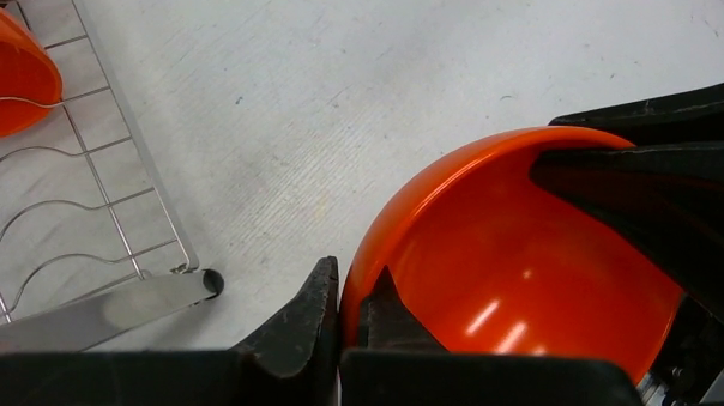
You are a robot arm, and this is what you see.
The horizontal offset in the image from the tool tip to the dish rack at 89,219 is 21 cm left.
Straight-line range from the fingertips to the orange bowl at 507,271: 5 cm.
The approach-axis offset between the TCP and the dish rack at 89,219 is 14 cm.
